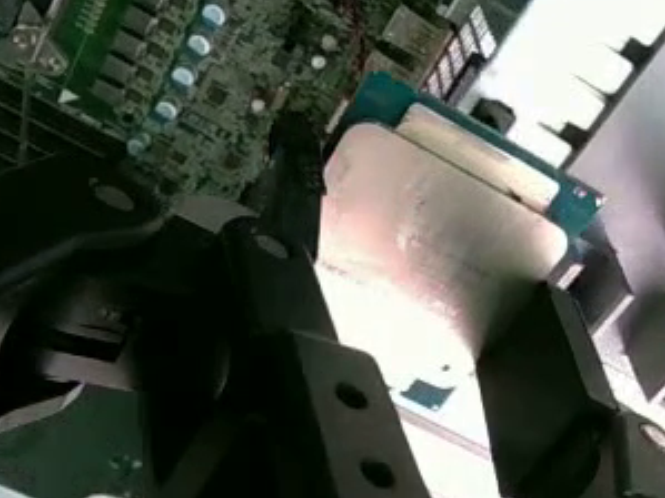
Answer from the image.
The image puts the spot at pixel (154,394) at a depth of 0.112 metres.
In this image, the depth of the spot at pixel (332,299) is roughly 0.156 metres.
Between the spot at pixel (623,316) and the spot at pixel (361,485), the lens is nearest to the spot at pixel (361,485).
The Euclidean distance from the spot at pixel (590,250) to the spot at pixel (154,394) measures 0.294 metres.
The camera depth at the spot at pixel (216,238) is 0.120 metres.
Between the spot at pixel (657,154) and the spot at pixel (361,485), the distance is 0.317 metres.
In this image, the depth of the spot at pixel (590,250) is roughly 0.373 metres.
